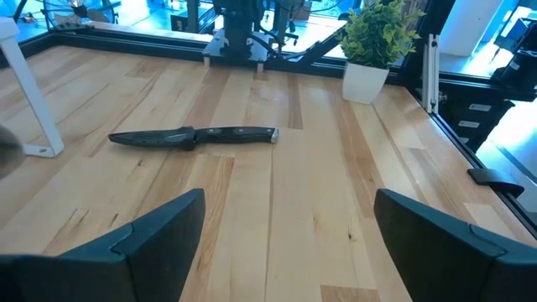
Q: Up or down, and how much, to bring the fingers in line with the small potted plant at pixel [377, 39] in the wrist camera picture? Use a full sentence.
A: The up/down offset of the small potted plant at pixel [377, 39] from the tool axis, in the end effector's frame, is 7.9 cm up.
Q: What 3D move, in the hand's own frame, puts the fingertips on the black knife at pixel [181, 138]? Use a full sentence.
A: Using the gripper's own axes, the move from the fingertips to the black knife at pixel [181, 138] is 11.5 cm to the left, 3.7 cm down and 20.8 cm forward.
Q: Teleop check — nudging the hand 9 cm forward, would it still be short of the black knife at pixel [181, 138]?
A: yes
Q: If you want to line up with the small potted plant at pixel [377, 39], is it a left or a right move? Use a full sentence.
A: The small potted plant at pixel [377, 39] is positioned to the gripper's right.
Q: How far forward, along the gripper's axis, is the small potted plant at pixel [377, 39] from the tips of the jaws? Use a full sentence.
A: Ignoring sideways offset, the small potted plant at pixel [377, 39] is ahead of the fingertips along the approach axis by 34.6 cm.
